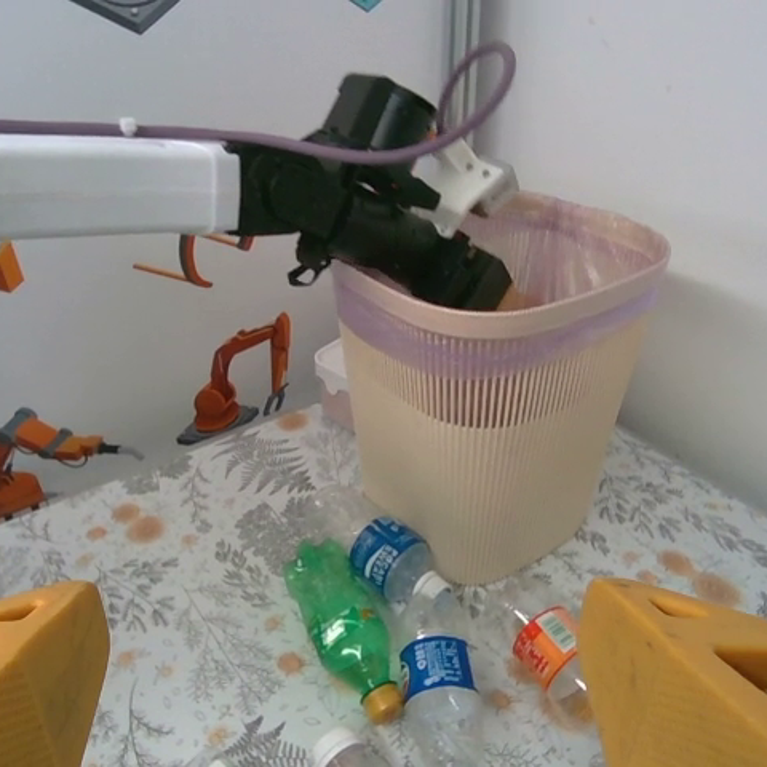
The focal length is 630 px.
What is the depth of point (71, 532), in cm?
69.2
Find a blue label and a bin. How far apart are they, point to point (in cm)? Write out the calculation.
Blue label: at (435, 662), depth ≈ 47.4 cm
Bin: at (484, 411), depth ≈ 47.7 cm
Difference across the image ≈ 19.3 cm
Depth difference = 47.7 - 47.4 = 0.3 cm
Distance = √(difference across the image² + depth difference²) = √(19.3² + 0.3²) = 19.3 cm
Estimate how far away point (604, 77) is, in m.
0.716
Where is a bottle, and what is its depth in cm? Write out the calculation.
Location: (339, 608)
Opposite edges: (307, 541), (390, 721)
Size in pixels = √((390 - 307)² + (721 - 541)²) = 198 px
Real size ≈ 16.8 cm
Depth = focal length · real size / size in pixels = 630 · 16.8 / 198 = 53.5 cm
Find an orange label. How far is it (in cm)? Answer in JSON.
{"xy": [545, 646], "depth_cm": 48.0}
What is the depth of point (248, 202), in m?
0.399
